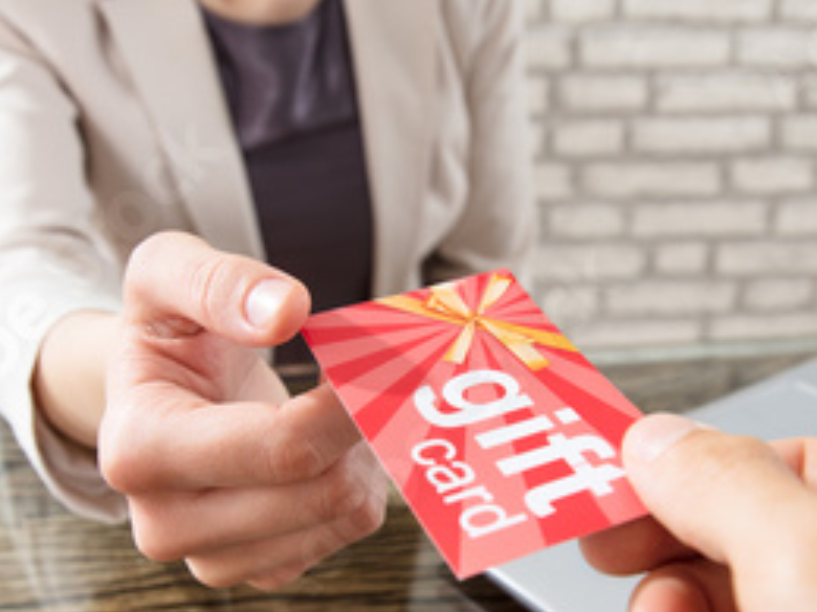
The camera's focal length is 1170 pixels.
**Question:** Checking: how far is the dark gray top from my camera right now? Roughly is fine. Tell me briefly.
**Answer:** Somewhere near 91 centimeters.

